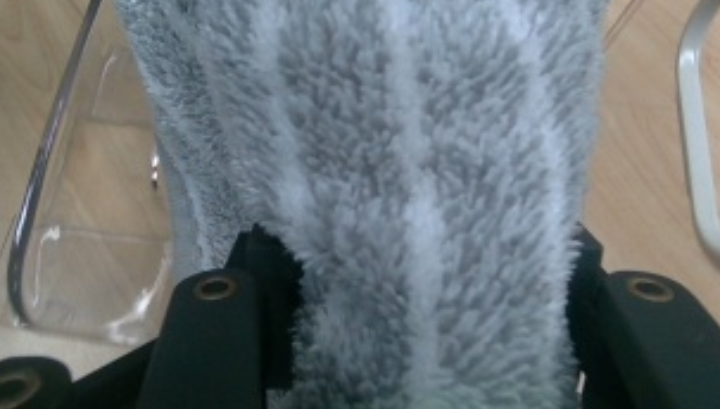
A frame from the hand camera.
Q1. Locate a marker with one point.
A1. I can't tell, because I don't see any marker.

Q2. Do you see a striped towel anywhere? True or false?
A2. True

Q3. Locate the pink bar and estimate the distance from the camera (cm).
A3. I can't tell, because I don't see any pink bar.

